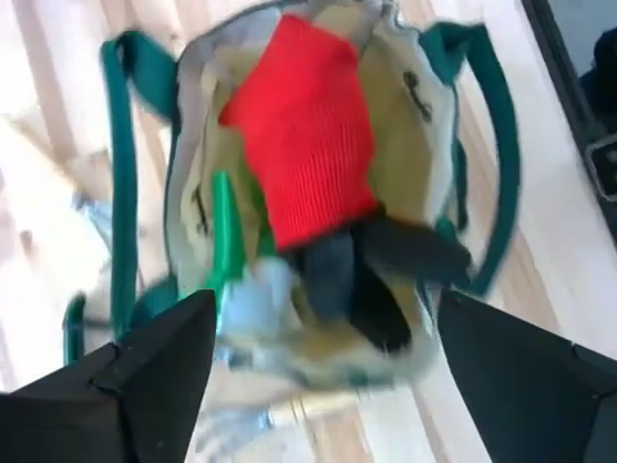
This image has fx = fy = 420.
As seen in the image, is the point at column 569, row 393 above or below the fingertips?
The point at column 569, row 393 appears below the fingertips in the image.
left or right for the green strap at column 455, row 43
Right, that's it.
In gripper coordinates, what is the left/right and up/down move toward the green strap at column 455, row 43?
It's 6.3 cm right and 7.3 cm up in the gripper's frame.
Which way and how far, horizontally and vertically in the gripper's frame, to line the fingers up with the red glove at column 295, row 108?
The sideways and vertical offset from the gripper's axis to the red glove at column 295, row 108 is 0.9 cm left and 4.5 cm up.
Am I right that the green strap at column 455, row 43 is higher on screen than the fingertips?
Yes.
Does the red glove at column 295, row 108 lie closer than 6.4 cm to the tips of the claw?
no
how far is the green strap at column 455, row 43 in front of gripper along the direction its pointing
About 10.8 cm, forward only.
